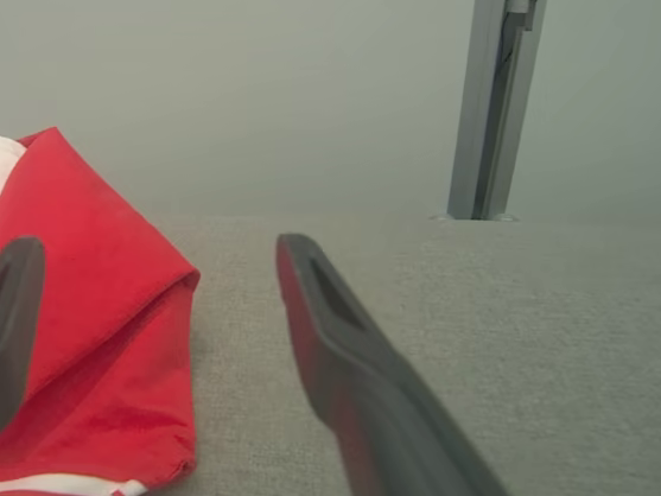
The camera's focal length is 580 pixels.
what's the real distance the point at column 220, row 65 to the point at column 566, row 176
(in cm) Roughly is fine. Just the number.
43
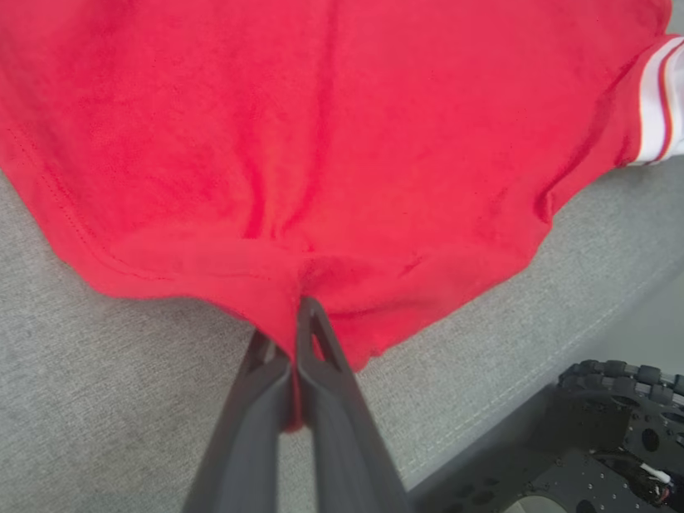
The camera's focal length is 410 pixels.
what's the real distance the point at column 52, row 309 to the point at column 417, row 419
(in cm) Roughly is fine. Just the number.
17
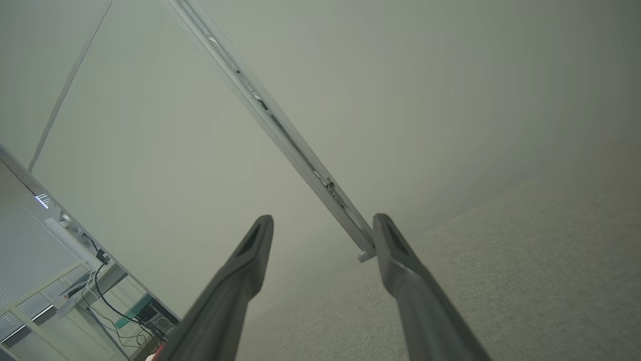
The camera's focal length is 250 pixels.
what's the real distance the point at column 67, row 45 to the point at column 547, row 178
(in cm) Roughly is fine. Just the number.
125
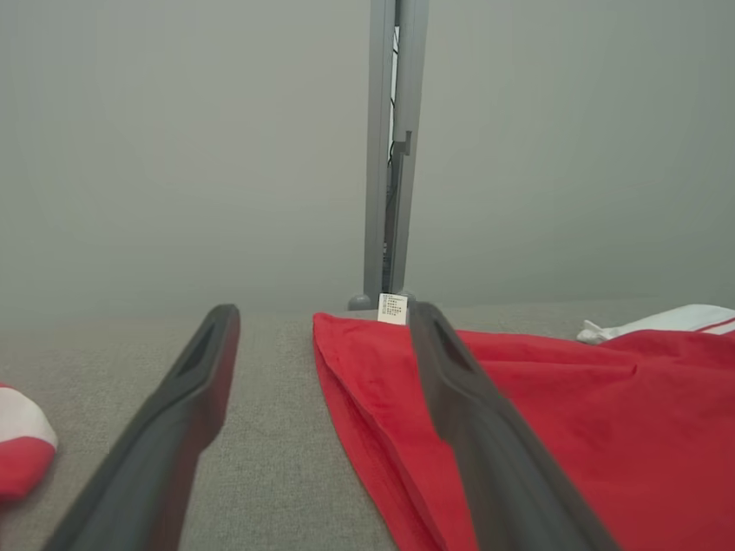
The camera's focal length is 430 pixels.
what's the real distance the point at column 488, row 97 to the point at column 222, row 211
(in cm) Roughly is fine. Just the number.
41
